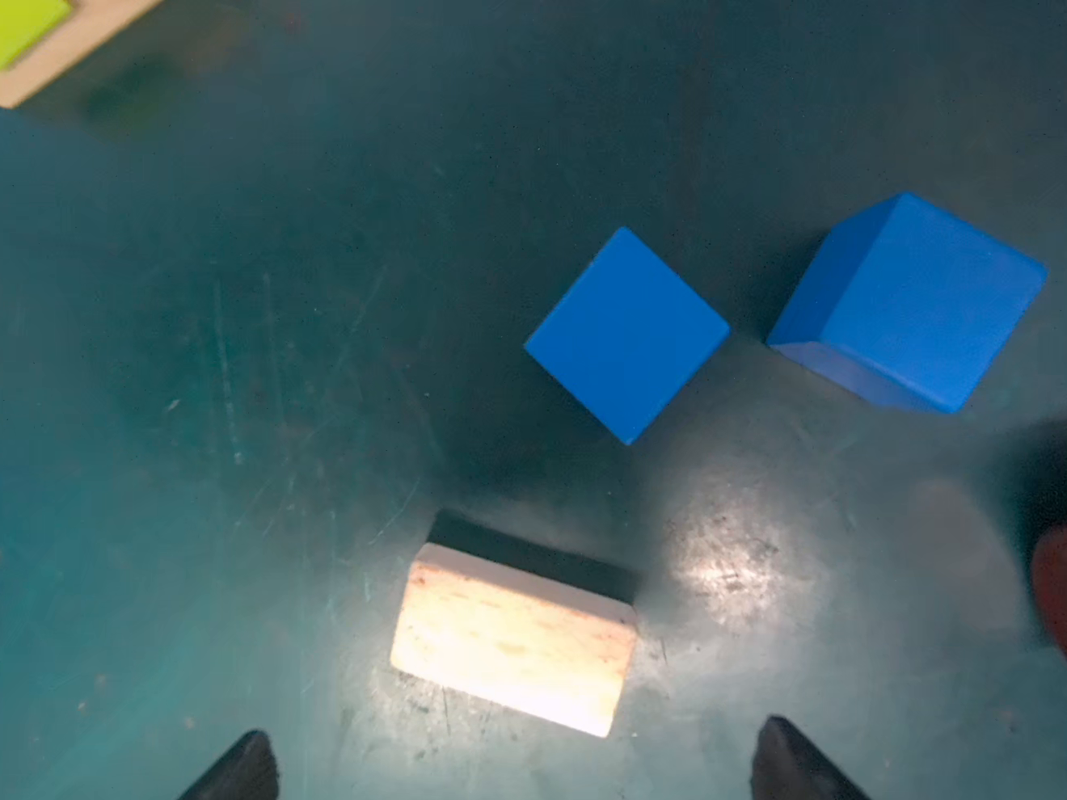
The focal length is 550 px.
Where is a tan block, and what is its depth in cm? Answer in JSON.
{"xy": [513, 638], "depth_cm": 13.9}
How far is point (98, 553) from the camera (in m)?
0.166
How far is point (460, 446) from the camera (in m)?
0.148
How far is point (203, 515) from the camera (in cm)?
16.0
